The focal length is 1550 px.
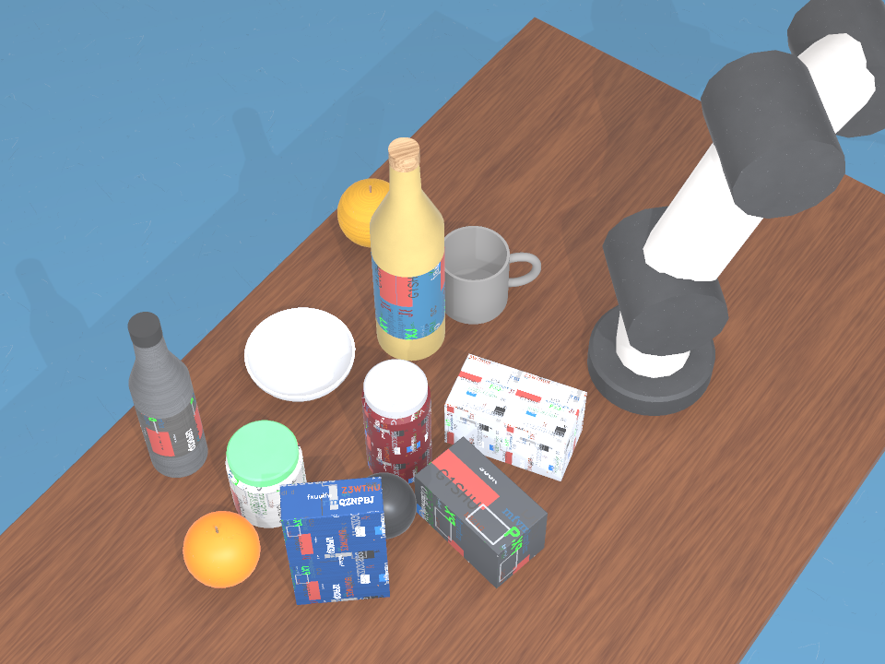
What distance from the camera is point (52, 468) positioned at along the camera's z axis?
2.471 m

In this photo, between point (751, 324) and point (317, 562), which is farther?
point (751, 324)

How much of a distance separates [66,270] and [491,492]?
1405mm

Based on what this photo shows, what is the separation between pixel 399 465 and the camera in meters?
1.568

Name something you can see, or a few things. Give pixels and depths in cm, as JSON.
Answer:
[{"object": "mug", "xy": [477, 263], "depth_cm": 175.8}, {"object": "box", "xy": [480, 512], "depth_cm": 150.4}]

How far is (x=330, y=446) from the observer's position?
1.634 metres

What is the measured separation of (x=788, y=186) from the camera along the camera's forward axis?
1.386 metres

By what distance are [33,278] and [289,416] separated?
3.894ft

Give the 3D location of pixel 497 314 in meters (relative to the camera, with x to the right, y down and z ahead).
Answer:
(0.061, -0.019, 1.730)

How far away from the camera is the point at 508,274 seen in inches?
66.99

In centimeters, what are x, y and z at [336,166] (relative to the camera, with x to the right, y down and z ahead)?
(-19.4, -30.4, 284.0)

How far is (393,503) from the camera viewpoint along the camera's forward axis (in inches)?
59.98

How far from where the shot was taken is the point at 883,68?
150.5 centimetres

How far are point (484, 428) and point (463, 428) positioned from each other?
0.027 meters

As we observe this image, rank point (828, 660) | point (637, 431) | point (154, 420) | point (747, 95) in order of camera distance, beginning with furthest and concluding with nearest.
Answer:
point (828, 660) → point (637, 431) → point (154, 420) → point (747, 95)

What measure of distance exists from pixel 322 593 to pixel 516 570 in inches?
7.69

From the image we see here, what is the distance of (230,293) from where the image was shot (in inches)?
105.17

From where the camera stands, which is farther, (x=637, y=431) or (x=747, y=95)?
(x=637, y=431)
